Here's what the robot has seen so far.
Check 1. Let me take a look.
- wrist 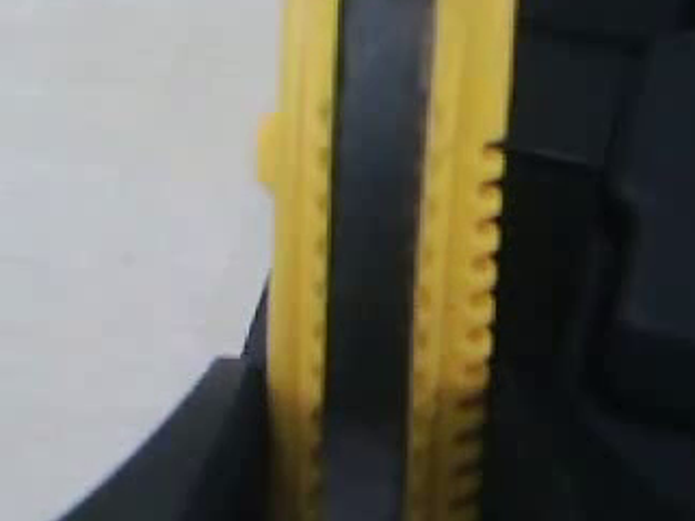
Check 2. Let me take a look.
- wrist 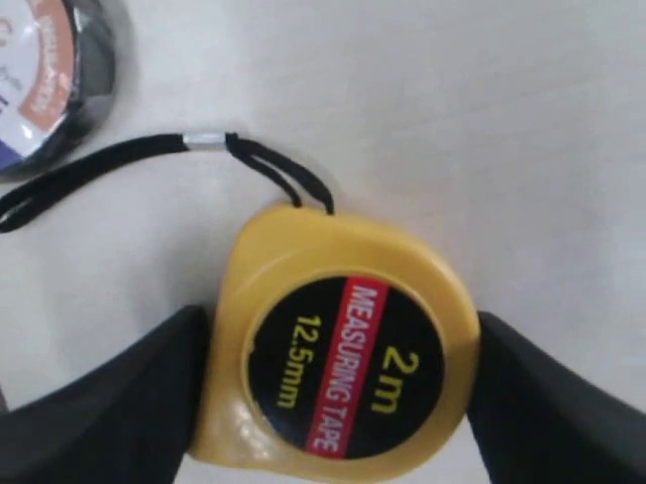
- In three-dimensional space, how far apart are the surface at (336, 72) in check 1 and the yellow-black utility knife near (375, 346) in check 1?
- 2.8 centimetres
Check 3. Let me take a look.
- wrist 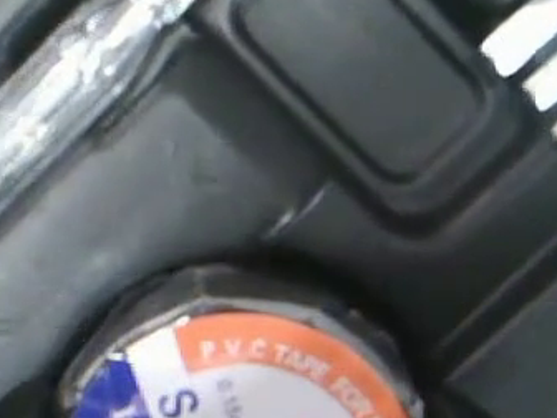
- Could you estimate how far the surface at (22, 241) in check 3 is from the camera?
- 11.7 centimetres
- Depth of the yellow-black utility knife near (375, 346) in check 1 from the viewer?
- 10.8 centimetres
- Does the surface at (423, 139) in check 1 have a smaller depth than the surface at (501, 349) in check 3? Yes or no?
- yes
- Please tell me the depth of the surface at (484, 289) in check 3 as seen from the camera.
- 12.8 centimetres
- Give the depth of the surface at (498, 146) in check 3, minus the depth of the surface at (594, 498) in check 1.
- 4.0 centimetres
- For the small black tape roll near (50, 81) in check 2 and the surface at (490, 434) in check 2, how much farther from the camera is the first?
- 2.7 centimetres
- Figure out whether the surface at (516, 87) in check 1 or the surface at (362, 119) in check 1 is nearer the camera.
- the surface at (362, 119) in check 1
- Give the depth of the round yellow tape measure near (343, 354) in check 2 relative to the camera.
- 10.2 centimetres
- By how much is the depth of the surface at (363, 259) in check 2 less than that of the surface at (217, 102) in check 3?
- 2.1 centimetres
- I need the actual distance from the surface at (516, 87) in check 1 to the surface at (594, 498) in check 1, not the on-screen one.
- 10.7 centimetres
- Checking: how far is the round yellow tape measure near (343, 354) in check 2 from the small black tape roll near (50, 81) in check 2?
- 7.7 centimetres
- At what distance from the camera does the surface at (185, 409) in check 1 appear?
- 10.3 centimetres
